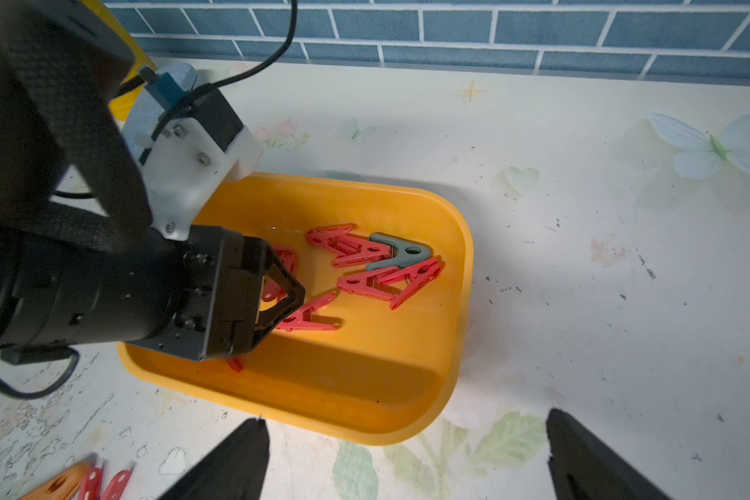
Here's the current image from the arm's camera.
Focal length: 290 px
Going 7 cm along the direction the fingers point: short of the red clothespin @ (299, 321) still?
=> yes
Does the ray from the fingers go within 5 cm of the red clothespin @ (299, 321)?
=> no
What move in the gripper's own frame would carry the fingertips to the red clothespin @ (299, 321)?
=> left 8.8 cm; down 6.7 cm; forward 14.0 cm
